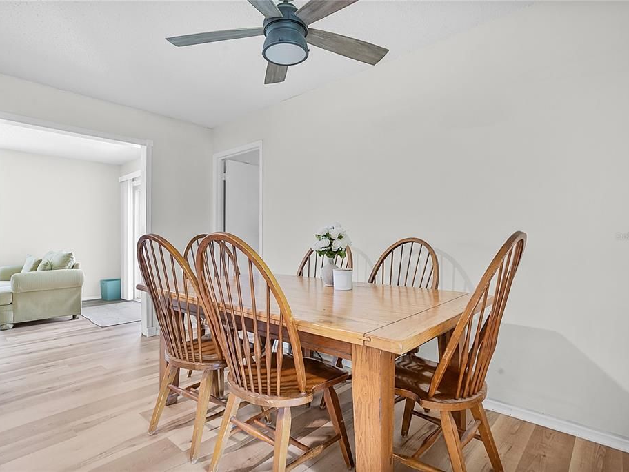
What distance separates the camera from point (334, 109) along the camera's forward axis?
327cm

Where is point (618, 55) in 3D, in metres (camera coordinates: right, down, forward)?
(1.56, -0.93, 1.96)

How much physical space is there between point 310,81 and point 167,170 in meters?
1.96

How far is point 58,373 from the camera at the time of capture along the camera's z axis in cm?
281

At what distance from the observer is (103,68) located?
2902 mm

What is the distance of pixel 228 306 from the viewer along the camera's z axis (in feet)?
4.91

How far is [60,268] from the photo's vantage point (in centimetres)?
471

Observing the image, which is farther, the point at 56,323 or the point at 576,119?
the point at 56,323

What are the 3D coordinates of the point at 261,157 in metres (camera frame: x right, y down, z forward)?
(-0.56, -0.83, 3.89)

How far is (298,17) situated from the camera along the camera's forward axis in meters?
1.65

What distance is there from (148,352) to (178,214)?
1.59 metres

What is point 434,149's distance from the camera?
2.62 m

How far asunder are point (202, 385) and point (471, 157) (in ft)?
6.93

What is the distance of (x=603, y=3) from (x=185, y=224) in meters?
3.96

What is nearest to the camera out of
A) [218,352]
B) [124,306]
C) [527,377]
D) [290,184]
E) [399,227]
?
[218,352]

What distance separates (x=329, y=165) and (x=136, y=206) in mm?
4307

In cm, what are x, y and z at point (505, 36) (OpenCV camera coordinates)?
(118, -123, 232)

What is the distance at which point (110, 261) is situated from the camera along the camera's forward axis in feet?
21.1

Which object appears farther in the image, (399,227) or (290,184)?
(290,184)

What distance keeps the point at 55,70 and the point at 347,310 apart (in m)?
3.12

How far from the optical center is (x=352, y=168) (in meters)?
3.12

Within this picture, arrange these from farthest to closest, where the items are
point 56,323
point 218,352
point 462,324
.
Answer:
point 56,323, point 218,352, point 462,324

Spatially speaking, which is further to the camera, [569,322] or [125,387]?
[125,387]
